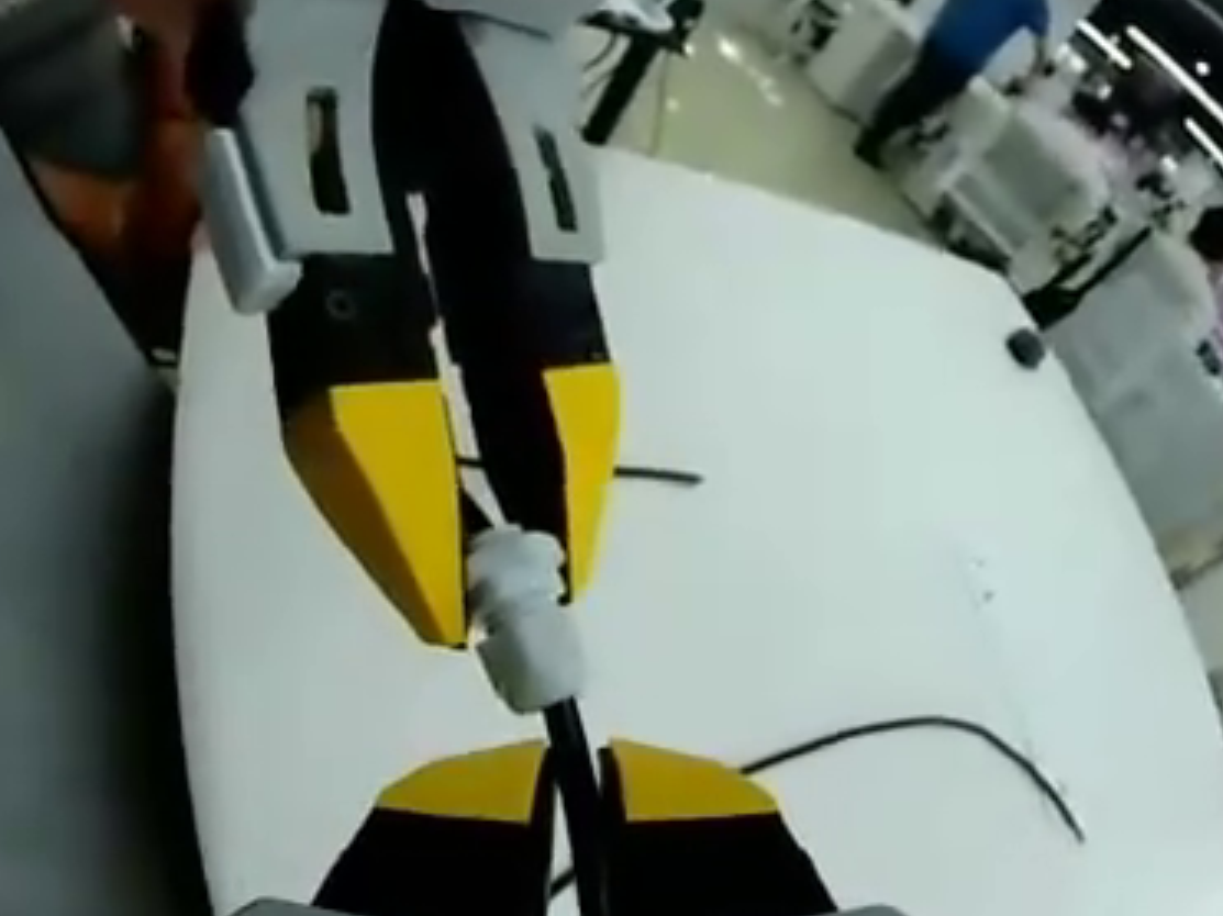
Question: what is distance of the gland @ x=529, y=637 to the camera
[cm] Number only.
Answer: 11.5

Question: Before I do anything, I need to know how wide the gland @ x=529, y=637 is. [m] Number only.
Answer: 0.017

